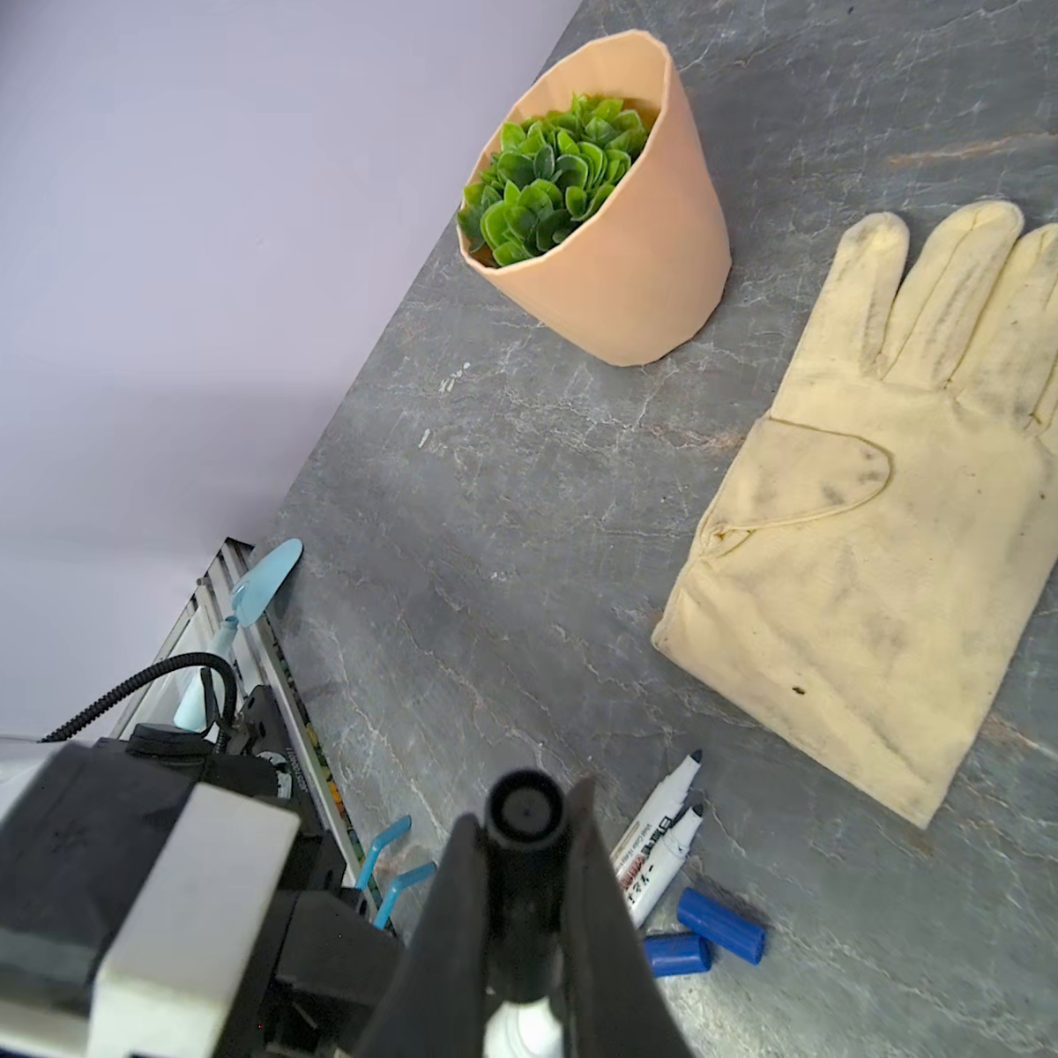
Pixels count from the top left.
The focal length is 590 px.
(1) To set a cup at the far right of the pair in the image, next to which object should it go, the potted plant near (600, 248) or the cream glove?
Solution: The cream glove.
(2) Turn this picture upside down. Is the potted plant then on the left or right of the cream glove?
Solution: Right.
